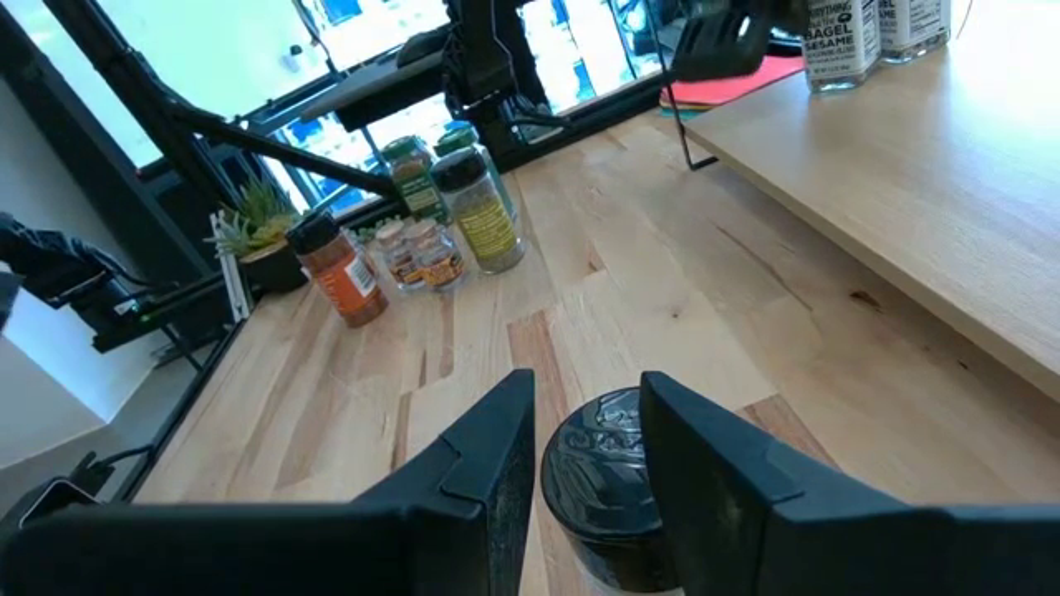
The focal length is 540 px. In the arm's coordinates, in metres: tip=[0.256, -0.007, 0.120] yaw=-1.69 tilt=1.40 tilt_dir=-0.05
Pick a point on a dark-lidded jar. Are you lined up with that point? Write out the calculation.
Dark-lidded jar: at (605, 464)
Spot straight below the gripper: (626, 472)
Offset right in the picture ≈ -0.004 m
Offset up in the picture ≈ 0.003 m
Picture right, in the arm's axes = (cos(yaw), sin(yaw)) = (cos(-1.69), sin(-1.69)) = (-0.119, -0.993)
Picture up, in the arm's axes = (-sin(yaw), cos(yaw)) = (0.993, -0.119)
Move = offset right · picture right + offset up · picture up = -0.004 · (-0.119, -0.993) + 0.003 · (0.993, -0.119) = (0.003, 0.004) m
New position = tip + move = (0.256, -0.007) + (0.003, 0.004) = (0.259, -0.003) m
Length of the move = √(0.003² + 0.004²) = 0.005 m
Lined up (within 0.02 m)? 0.005 < 0.02, so yes
